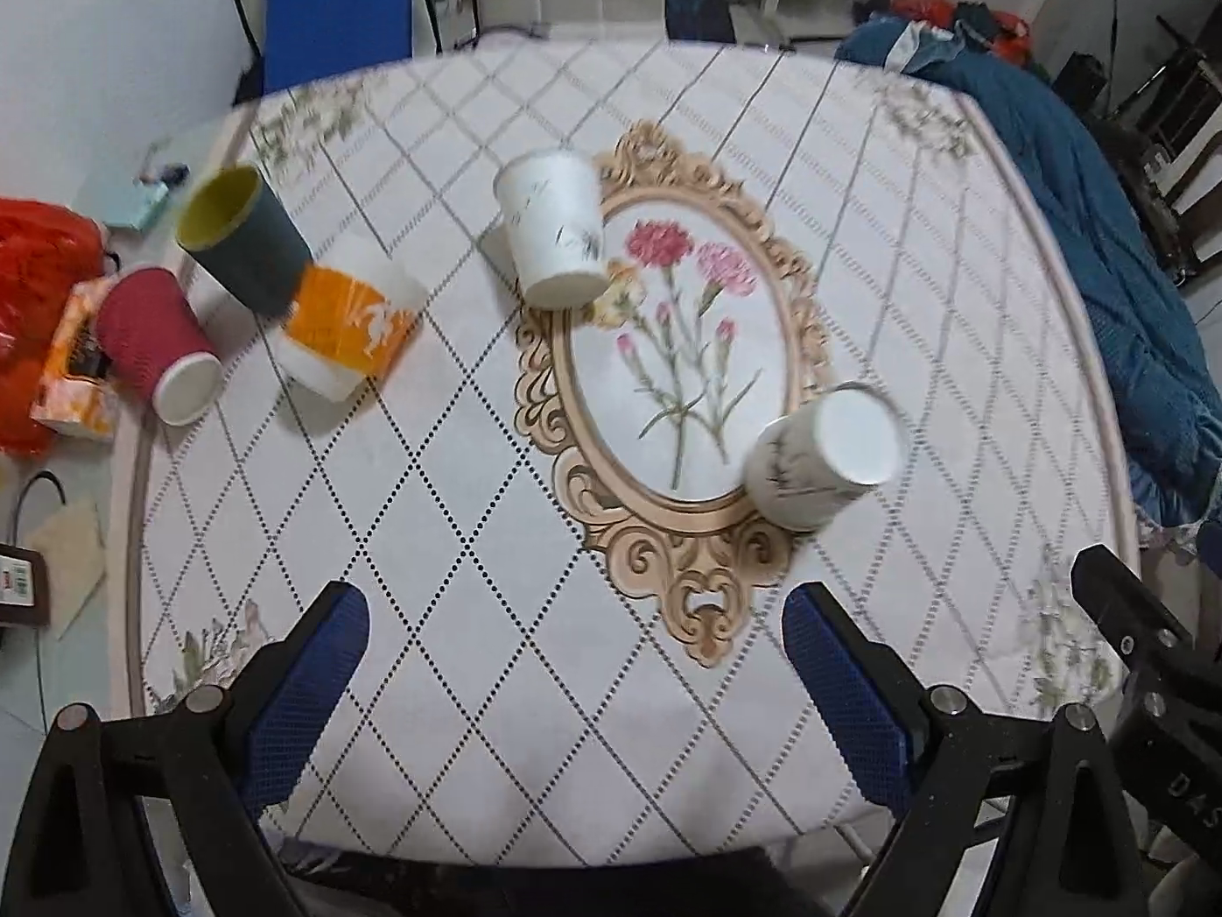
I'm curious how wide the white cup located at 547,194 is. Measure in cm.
I'd put it at 5.7 centimeters.
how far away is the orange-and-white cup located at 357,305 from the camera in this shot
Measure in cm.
27.7 centimeters or so.
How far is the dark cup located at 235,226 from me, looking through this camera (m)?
0.256 meters or so.
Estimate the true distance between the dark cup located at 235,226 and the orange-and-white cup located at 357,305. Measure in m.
Around 0.098 meters.
